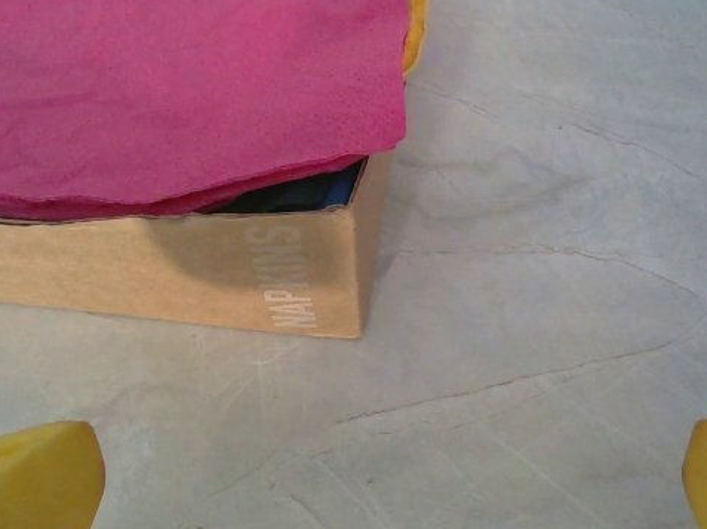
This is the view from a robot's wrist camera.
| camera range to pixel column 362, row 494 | 146mm |
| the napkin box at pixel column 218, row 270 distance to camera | 145mm |
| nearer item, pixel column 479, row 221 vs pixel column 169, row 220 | pixel column 169, row 220 |
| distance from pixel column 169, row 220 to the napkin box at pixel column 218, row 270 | 21mm |
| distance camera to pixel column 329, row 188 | 129mm |
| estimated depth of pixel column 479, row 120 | 227mm |
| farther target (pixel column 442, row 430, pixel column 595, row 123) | pixel column 595, row 123 |
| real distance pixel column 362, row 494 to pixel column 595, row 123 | 167mm |
